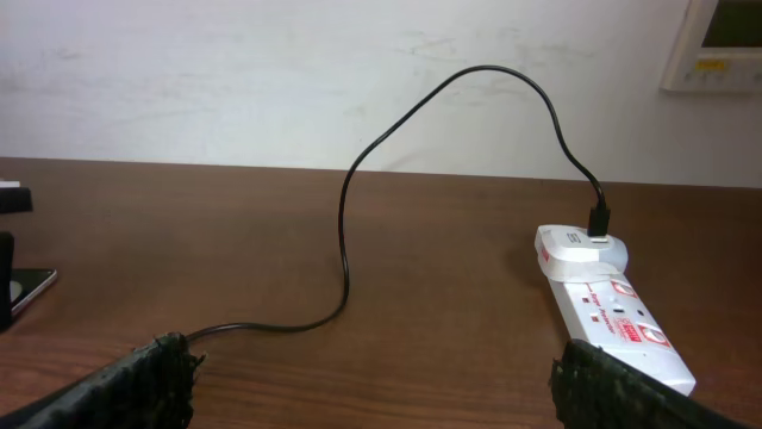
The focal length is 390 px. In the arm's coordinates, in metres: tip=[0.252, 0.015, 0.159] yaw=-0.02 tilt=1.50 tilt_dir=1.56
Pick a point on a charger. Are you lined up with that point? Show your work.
Charger: pixel (584, 253)
Going straight down, the gripper lands: below the picture
Offset right in the picture ≈ 0.184 m
Offset up in the picture ≈ 0.225 m
Picture right, in the arm's axes = (cos(yaw), sin(yaw)) = (cos(-0.02), sin(-0.02)) = (1.000, -0.020)
Picture up, in the arm's axes = (-sin(yaw), cos(yaw)) = (0.020, 1.000)
Move = offset right * picture right + offset up * picture up = 0.184 * (1.000, -0.020) + 0.225 * (0.020, 1.000) = (0.189, 0.221) m
New position = tip + move = (0.252, 0.015) + (0.189, 0.221) = (0.441, 0.236) m
Distance to move = sqrt(0.189^2 + 0.221^2) = 0.291 m
Lined up (within 0.02 m)? 0.291 >= 0.02, so no
